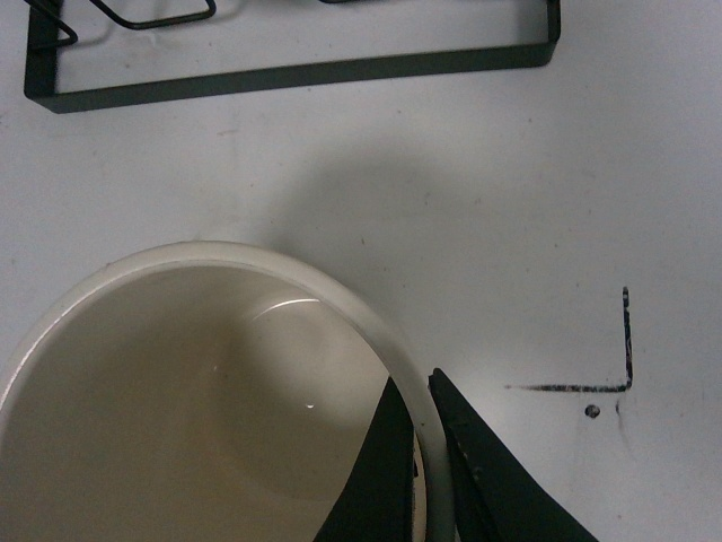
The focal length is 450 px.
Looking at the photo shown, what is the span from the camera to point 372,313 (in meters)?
0.077

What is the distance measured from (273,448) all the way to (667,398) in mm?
136

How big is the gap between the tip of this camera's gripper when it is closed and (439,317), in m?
0.072

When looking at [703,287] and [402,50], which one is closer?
[703,287]

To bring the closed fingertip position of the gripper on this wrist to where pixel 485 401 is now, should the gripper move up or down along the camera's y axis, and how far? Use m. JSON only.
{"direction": "down", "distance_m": 0.023}

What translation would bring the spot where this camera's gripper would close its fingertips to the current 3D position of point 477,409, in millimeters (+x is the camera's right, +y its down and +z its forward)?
(34, 26, 62)

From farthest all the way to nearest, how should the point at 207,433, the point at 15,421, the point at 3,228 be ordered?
the point at 3,228 > the point at 207,433 > the point at 15,421

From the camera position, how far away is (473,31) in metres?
0.177

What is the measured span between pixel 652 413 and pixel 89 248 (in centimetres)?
23.4

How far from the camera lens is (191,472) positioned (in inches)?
5.39

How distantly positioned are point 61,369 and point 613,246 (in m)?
0.171

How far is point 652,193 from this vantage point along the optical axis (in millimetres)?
162

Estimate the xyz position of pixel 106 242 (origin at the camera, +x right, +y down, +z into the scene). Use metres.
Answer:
(-0.113, -0.015, 0.197)

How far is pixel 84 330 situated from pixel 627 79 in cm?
19.5

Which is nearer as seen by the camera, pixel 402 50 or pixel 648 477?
pixel 648 477

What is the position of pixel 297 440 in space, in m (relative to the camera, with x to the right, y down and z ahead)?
(-0.022, 0.056, 0.152)

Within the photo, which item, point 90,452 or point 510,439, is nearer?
point 90,452

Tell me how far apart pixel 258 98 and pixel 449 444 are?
6.62 inches

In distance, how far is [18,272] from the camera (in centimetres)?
20.4

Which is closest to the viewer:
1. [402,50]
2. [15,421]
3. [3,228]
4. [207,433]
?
[15,421]

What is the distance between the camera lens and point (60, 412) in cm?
9.6

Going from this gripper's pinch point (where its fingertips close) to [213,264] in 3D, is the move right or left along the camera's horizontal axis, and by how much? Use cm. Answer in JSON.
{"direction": "left", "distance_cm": 3.5}

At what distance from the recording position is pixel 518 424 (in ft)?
0.524

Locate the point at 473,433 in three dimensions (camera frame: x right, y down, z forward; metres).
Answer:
(0.019, 0.027, 0.076)

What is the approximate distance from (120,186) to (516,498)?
20.1 centimetres

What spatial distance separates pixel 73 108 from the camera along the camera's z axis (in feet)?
0.680

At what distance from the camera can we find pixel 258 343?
156 millimetres
